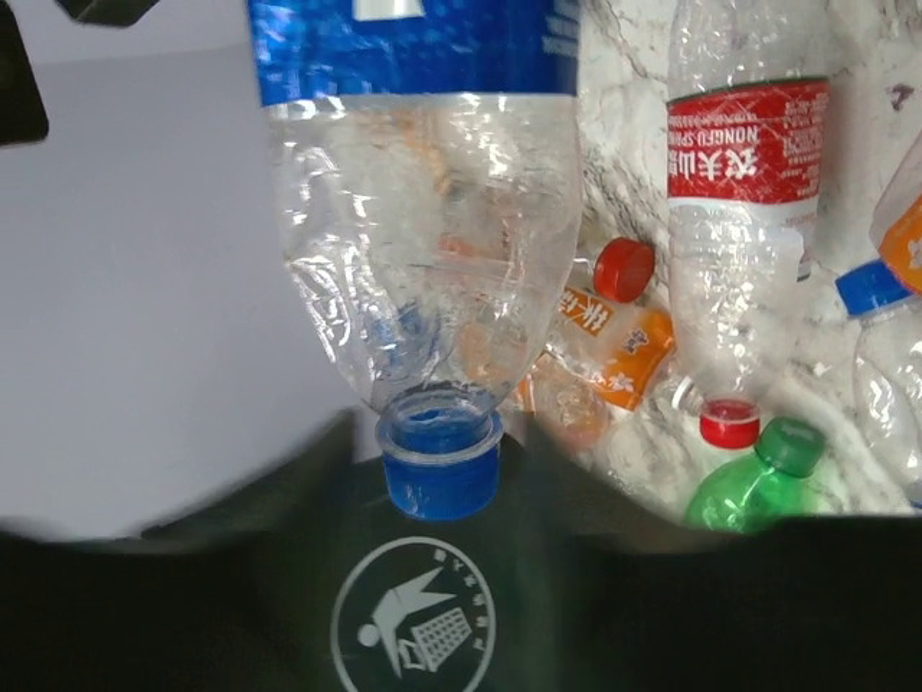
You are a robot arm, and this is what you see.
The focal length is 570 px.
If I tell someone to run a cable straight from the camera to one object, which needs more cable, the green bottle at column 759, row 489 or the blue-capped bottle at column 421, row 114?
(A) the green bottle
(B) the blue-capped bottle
A
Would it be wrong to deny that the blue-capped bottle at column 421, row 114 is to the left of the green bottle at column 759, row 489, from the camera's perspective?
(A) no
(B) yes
B
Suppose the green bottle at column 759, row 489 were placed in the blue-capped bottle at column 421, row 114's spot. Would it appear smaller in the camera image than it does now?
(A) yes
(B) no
B
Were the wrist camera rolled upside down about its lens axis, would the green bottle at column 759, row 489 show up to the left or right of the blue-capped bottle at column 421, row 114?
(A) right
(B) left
B
